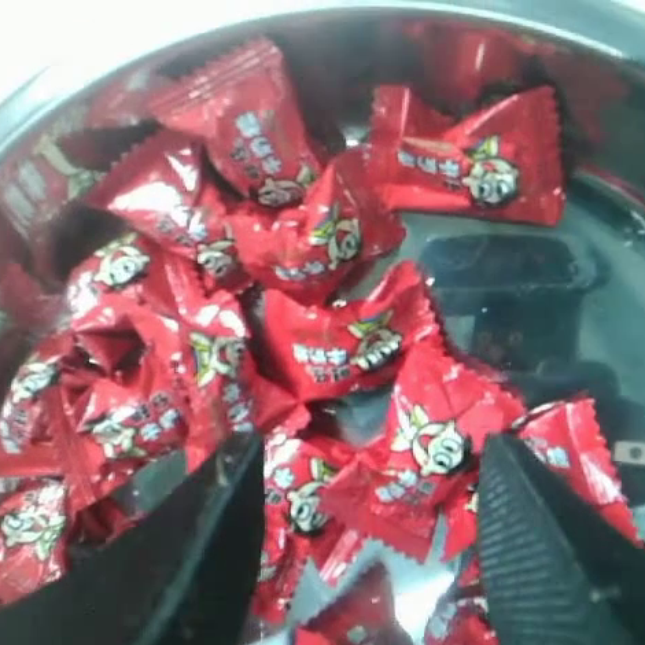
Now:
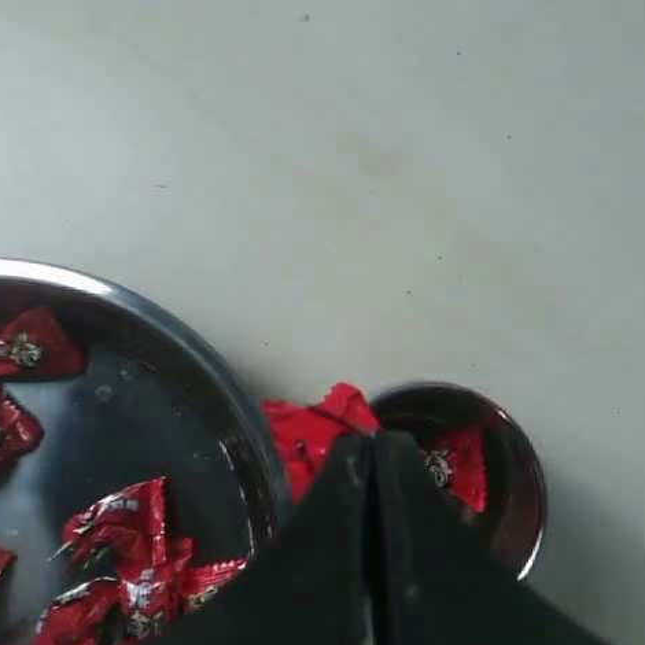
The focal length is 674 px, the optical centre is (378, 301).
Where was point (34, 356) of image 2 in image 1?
[505, 185]
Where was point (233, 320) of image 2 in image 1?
out of view
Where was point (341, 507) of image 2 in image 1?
on the gripper
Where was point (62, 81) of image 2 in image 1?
out of view
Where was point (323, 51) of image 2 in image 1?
out of view
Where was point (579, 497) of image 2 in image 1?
out of view
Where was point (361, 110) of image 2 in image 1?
out of view
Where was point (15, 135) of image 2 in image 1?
out of view
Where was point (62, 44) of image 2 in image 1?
out of view
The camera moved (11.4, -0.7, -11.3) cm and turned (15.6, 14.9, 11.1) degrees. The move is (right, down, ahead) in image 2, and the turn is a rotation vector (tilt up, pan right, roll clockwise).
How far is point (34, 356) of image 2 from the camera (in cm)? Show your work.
Same point in image 1: (505, 185)
Lens distortion: small
With the camera's turn undone = (505, 185) rotated by (-15.6, -14.9, -11.1) degrees = (321, 365)
Parallax in x = 321 − 34 = 287 px
Pixels from centre = 321 − 378 = -57 px
Depth = (focal length × move right − pixels from centre × move ahead) ÷ parallax = (674 × 11.4 − (-57) × (-11.3)) ÷ 287 = (7683.6 − 644.1) ÷ 287 = 7039.5 ÷ 287 = 24.5 cm
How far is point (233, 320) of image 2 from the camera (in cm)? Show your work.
Same point in image 1: out of view, so can't triangulate
Estimated depth ≈ 27.8 cm
